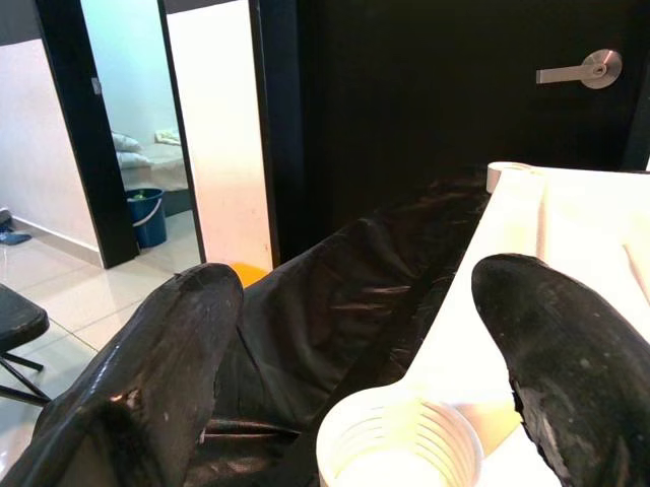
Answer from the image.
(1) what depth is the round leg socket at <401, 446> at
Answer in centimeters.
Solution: 13.1 centimeters
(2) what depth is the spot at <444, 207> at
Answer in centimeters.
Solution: 44.5 centimeters
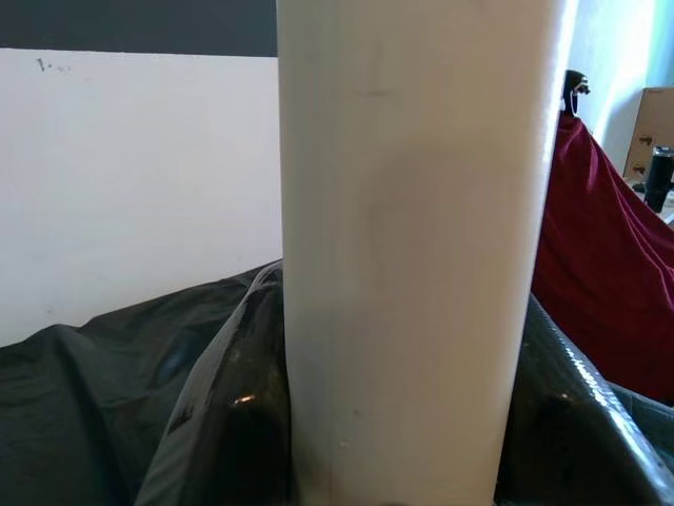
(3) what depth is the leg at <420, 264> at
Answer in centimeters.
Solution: 5.4 centimeters
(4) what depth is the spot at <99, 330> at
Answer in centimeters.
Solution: 57.4 centimeters
